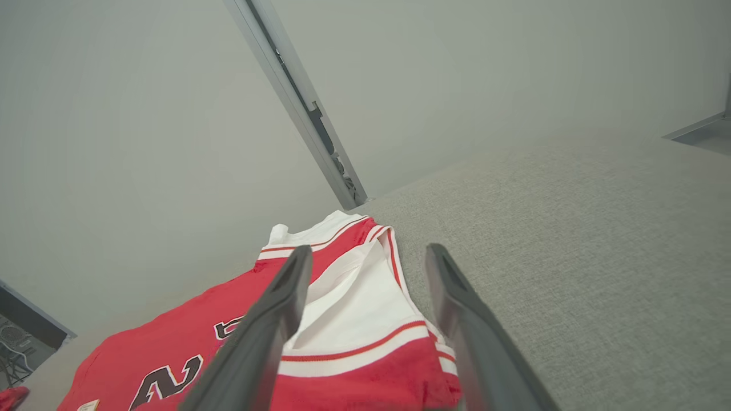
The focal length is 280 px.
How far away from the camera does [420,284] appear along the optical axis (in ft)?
0.735

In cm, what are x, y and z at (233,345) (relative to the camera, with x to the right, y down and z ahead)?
(-3.0, 3.3, 6.5)

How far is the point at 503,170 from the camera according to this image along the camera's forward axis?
32.8 centimetres

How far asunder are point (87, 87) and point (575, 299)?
820 millimetres

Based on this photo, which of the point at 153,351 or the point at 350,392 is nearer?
the point at 350,392

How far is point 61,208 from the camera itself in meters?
0.622

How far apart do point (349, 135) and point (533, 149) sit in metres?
0.388

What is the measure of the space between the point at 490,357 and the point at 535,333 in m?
0.125

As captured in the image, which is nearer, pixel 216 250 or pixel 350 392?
pixel 350 392

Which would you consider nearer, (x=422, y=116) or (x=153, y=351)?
(x=153, y=351)

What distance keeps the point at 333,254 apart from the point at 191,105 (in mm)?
498

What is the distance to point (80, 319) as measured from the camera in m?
0.758

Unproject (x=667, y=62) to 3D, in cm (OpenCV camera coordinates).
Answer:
(66.0, -30.8, 57.3)

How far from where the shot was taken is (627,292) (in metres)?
0.157

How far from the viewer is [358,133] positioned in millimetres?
633

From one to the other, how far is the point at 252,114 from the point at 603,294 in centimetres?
62.6

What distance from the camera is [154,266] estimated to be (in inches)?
28.24

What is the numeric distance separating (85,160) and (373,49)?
65.7cm

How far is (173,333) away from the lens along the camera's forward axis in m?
0.320

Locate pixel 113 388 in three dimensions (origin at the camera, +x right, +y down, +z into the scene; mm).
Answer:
(-262, 193, 281)

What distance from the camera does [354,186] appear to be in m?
0.698

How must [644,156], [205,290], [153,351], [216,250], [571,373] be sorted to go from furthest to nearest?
[216,250]
[205,290]
[153,351]
[644,156]
[571,373]

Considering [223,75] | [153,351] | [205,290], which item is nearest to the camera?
[153,351]
